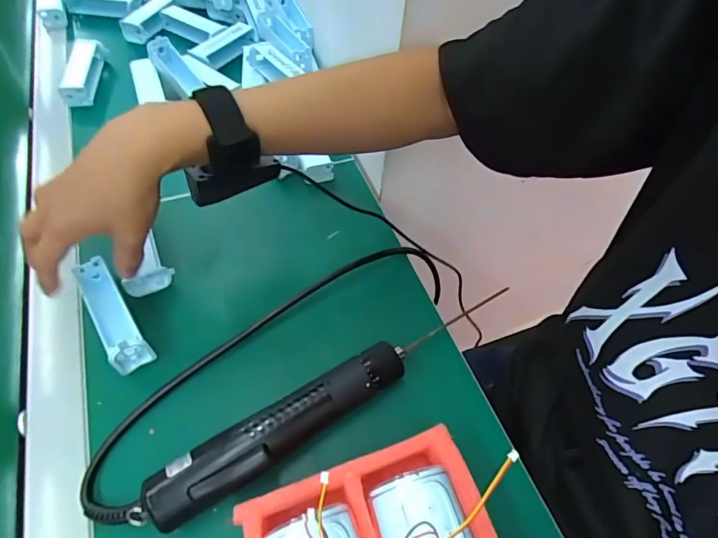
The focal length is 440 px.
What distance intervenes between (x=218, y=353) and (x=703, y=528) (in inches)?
13.63

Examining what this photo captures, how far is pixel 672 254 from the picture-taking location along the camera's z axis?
222 millimetres

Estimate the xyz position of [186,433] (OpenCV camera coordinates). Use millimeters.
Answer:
(-132, 126, 337)

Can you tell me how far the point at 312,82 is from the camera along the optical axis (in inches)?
11.84

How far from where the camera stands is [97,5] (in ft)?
2.19

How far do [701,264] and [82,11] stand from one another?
0.84m

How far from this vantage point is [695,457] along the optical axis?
0.26 m

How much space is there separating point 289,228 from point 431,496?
0.882ft

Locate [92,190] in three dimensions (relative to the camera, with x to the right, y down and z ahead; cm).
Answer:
(-17.3, -5.1, 28.7)

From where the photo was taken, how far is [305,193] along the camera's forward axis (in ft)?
1.38

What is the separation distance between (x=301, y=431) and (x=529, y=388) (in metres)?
0.23

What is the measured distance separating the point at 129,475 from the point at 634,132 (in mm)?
389

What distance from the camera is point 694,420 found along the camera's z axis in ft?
0.83

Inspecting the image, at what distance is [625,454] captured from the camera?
288 mm

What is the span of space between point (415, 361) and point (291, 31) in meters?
0.47

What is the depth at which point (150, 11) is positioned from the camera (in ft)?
2.23

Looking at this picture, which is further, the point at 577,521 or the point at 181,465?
the point at 577,521

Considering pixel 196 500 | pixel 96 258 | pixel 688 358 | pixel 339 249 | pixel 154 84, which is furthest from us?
pixel 154 84

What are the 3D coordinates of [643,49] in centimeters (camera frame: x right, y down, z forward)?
(13.2, -10.2, 20.5)

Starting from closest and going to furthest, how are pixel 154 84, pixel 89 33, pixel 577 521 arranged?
pixel 577 521 → pixel 154 84 → pixel 89 33

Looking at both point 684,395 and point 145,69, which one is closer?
point 684,395

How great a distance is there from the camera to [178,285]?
0.41 metres

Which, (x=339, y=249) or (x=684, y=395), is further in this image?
(x=339, y=249)
